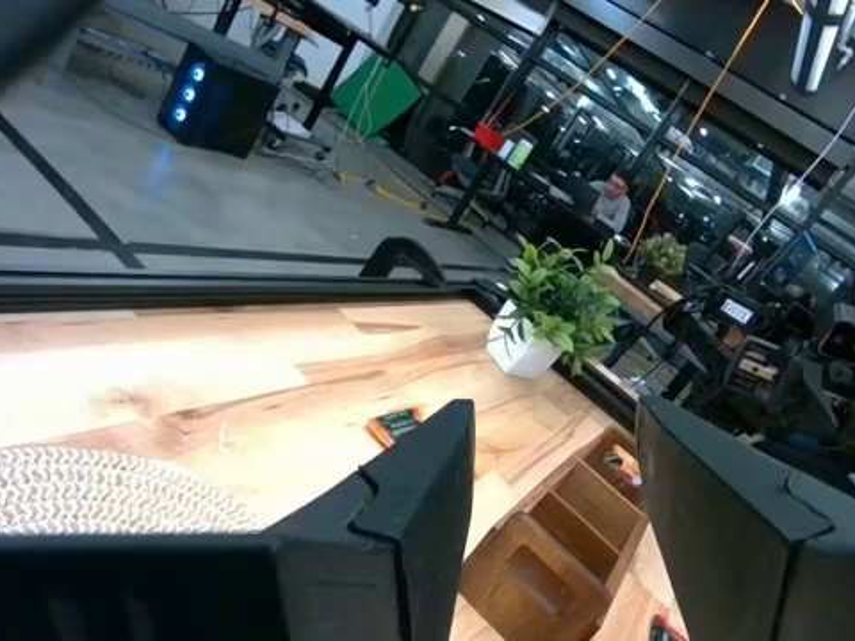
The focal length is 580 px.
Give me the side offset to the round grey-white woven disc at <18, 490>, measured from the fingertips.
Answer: left: 208 millimetres
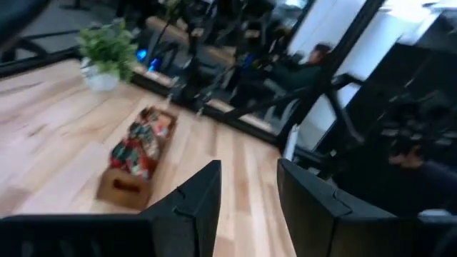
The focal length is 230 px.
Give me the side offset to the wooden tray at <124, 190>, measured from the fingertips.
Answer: left: 171 millimetres
